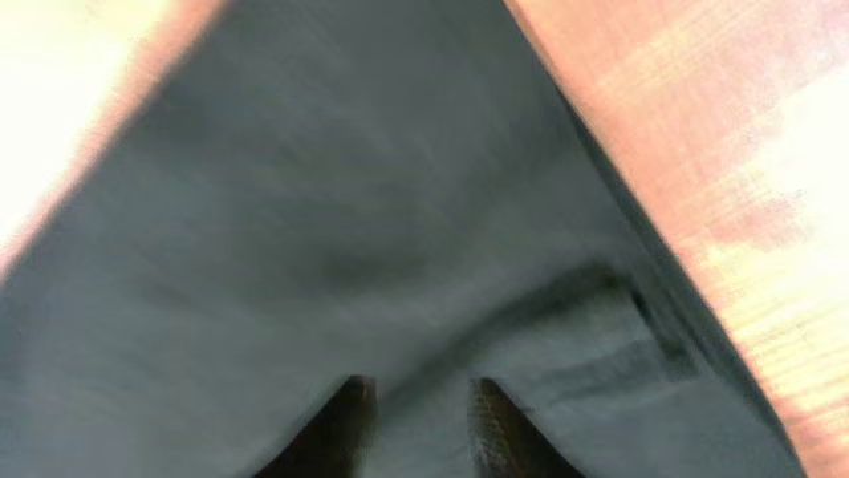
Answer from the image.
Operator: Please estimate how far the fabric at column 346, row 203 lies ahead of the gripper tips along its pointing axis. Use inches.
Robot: 3.1
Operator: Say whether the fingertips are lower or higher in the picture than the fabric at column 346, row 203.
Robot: lower
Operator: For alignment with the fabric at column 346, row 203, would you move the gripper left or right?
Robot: left
